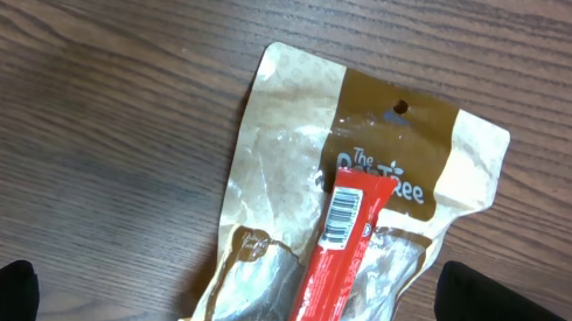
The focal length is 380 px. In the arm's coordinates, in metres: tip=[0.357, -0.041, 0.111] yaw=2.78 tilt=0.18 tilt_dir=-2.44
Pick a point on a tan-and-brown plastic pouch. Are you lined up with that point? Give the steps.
Tan-and-brown plastic pouch: at (370, 159)
Where the gripper would land: (211, 145)
Error right in the image ~ 0.081 m
Error up in the image ~ -0.003 m
Image right, in the arm's axes = (cos(yaw), sin(yaw)) = (cos(2.78), sin(2.78)) = (-0.935, 0.354)
Image up, in the arm's axes = (-sin(yaw), cos(yaw)) = (-0.354, -0.935)
Move = error right * image right + error up * image up = 0.081 * (-0.935, 0.354) + (-0.003) * (-0.354, -0.935) = (-0.075, 0.031) m
New position = tip + move = (0.357, -0.041) + (-0.075, 0.031) = (0.282, -0.010) m
Distance to move = sqrt((-0.075)**2 + 0.031**2) = 0.081 m
Lined up (within 0.02 m)? 0.081 >= 0.02, so no
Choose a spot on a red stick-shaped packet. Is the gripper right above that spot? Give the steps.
Red stick-shaped packet: at (341, 252)
Where the gripper would land: (211, 145)
Error right in the image ~ 0.066 m
Error up in the image ~ -0.049 m
Image right, in the arm's axes = (cos(yaw), sin(yaw)) = (cos(2.78), sin(2.78)) = (-0.935, 0.354)
Image up, in the arm's axes = (-sin(yaw), cos(yaw)) = (-0.354, -0.935)
Move = error right * image right + error up * image up = 0.066 * (-0.935, 0.354) + (-0.049) * (-0.354, -0.935) = (-0.044, 0.069) m
New position = tip + move = (0.357, -0.041) + (-0.044, 0.069) = (0.313, 0.028) m
Distance to move = sqrt((-0.044)**2 + 0.069**2) = 0.082 m
Lined up (within 0.02 m)? 0.082 >= 0.02, so no
